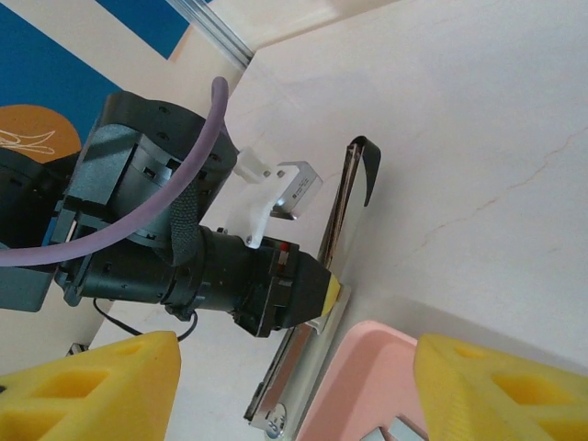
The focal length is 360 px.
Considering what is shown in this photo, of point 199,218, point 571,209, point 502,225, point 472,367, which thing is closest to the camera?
point 472,367

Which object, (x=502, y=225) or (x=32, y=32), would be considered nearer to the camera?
(x=502, y=225)

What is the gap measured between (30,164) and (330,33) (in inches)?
21.71

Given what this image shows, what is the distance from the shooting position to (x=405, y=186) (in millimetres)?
361

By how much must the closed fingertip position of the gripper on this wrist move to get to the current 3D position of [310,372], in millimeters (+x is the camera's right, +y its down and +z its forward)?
(14, 100, 222)

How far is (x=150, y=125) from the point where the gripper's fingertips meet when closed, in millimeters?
125

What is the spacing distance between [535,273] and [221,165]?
227mm

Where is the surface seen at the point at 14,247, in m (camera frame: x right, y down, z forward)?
(-0.130, 0.013, 0.167)

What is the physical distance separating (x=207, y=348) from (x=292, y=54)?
53.4 cm

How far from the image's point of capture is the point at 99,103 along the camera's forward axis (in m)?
0.69

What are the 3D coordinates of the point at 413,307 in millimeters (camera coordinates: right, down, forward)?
(101, 72, 298)

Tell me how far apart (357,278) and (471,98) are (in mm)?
212

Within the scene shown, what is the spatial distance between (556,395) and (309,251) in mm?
346

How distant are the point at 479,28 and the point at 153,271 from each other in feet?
1.36

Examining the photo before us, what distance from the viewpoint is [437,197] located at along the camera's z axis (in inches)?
13.06

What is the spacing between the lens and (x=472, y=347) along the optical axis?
0.08m

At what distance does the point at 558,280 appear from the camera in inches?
9.46

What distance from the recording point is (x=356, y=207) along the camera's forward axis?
345mm

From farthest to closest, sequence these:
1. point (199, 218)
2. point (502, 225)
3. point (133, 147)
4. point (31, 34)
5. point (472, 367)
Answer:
point (31, 34)
point (502, 225)
point (199, 218)
point (133, 147)
point (472, 367)

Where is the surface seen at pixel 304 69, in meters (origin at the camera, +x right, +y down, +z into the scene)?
(0.021, -0.259, 0.617)

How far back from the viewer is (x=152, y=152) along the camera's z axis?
0.546 ft

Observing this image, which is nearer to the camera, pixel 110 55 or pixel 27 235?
pixel 27 235

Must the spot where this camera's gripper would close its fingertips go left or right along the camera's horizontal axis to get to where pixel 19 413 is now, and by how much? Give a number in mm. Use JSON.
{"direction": "left", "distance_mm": 46}

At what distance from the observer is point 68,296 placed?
212mm

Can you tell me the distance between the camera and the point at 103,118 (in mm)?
160

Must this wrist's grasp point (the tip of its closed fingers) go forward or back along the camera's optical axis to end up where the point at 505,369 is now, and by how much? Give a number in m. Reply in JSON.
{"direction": "back", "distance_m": 0.023}

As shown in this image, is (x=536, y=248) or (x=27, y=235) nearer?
(x=27, y=235)
